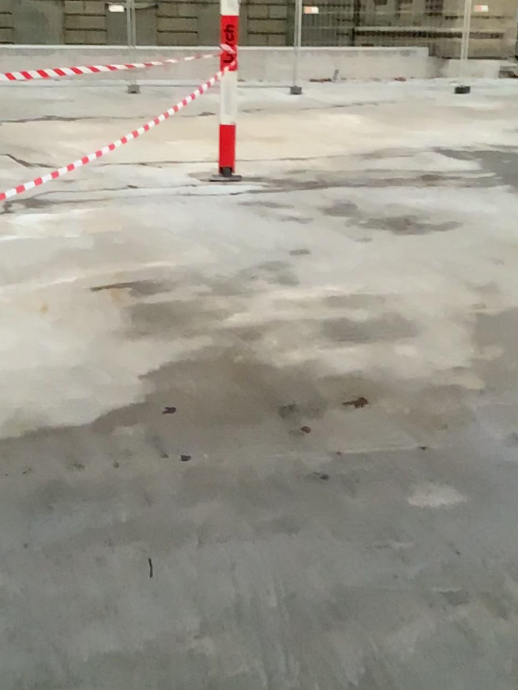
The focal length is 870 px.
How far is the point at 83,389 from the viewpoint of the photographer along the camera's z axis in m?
3.63

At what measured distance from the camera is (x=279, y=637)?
219 centimetres

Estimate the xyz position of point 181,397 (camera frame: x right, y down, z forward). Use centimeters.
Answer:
(-32, 22, 356)

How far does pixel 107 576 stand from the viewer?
7.99 feet

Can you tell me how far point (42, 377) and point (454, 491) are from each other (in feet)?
6.06

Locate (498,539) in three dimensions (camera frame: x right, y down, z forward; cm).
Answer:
(71, 58, 259)

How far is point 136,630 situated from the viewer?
2.22 m

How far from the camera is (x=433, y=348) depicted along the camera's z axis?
408 centimetres

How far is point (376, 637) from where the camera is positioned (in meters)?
2.19

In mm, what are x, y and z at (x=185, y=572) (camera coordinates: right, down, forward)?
(-209, 642, 2451)

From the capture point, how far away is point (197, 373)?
149 inches

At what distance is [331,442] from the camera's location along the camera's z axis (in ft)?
10.5

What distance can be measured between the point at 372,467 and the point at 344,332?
134 cm

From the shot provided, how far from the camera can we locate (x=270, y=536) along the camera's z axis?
8.59 ft
